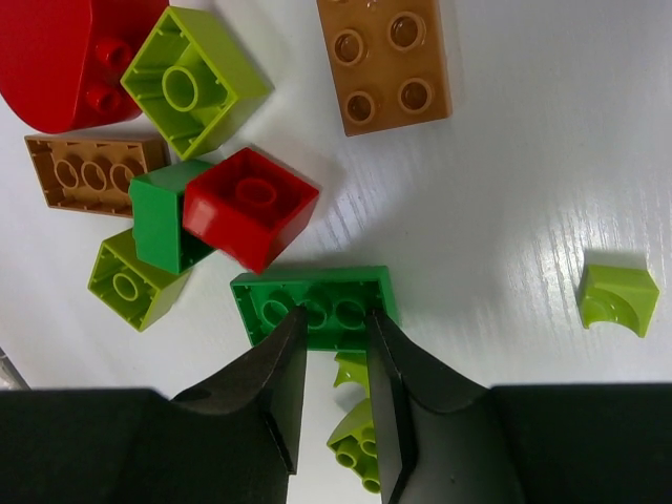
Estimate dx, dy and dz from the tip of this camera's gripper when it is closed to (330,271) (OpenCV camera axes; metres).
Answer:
(-0.002, -0.016, 0.006)

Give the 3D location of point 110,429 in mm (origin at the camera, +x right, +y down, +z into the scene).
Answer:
(-18, 14, 32)

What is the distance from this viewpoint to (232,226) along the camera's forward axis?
4.89 inches

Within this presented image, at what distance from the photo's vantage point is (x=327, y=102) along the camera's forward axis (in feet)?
0.43

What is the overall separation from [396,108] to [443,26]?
0.03 meters

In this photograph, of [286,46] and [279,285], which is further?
[279,285]

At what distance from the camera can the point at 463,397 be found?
0.233 feet

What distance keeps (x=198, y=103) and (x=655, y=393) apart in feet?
0.42

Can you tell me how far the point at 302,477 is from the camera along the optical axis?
0.729 feet

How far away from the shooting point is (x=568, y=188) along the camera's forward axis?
0.12m

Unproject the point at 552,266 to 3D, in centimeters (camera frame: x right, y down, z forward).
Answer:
(6.6, 0.3, 12.9)

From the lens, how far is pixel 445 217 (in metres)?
0.13

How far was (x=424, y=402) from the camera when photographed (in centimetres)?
6.6

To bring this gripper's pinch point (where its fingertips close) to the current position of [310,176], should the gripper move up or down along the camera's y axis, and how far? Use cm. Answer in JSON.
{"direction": "up", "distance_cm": 5.0}

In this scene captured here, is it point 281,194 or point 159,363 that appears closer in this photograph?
point 281,194

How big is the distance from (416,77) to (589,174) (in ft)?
0.18

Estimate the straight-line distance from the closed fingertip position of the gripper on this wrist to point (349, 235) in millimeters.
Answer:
30

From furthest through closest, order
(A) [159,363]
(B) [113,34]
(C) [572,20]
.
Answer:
(A) [159,363]
(B) [113,34]
(C) [572,20]

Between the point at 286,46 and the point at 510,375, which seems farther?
the point at 510,375

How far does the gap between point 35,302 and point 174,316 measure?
108 millimetres

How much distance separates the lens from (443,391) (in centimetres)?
7.5

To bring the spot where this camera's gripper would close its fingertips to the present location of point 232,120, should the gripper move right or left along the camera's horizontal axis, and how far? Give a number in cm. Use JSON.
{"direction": "left", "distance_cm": 3.3}

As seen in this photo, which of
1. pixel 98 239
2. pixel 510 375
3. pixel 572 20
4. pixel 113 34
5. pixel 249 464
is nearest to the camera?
pixel 249 464

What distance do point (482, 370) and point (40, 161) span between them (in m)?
0.20

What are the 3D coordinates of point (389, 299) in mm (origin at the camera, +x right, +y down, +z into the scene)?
(16, 15, 148)

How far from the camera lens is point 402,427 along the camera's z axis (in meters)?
0.07

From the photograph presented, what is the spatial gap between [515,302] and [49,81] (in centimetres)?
16.7
